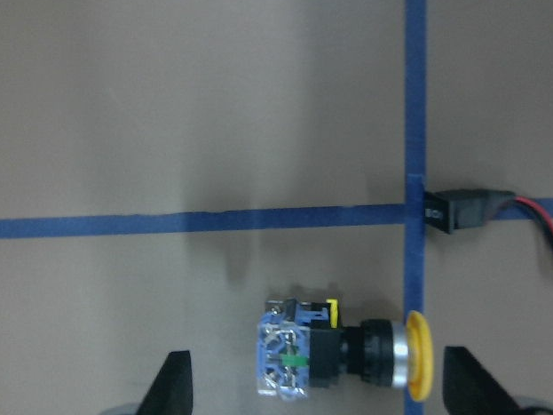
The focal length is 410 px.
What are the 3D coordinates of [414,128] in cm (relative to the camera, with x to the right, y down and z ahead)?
(6.5, -3.7, 19.3)

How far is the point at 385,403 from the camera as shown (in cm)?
21.4

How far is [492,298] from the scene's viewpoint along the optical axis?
8.01 inches

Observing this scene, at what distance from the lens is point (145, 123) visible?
0.650 feet

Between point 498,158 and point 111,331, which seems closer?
point 498,158

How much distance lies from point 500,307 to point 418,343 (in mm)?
58

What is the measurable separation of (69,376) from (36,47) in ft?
0.547

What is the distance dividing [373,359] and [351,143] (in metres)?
0.098

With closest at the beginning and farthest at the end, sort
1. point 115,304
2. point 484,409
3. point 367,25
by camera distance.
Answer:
point 484,409, point 367,25, point 115,304

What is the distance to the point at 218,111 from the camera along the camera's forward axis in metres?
0.196

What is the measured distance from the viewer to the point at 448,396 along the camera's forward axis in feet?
0.459

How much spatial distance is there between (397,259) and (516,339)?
74 mm

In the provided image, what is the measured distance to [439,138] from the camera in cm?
19.3

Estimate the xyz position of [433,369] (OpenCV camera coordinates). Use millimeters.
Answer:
(81, 83, 211)

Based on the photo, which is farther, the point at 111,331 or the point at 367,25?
the point at 111,331

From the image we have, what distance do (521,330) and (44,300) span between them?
9.59 inches

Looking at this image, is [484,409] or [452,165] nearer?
[484,409]

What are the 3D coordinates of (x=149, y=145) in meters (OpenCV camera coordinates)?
(-0.061, -0.030, 0.200)

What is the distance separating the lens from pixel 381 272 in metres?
0.204

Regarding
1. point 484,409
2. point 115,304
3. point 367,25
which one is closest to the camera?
point 484,409

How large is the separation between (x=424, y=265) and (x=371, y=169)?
0.055m

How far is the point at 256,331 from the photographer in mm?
211

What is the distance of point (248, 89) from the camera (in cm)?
19.4
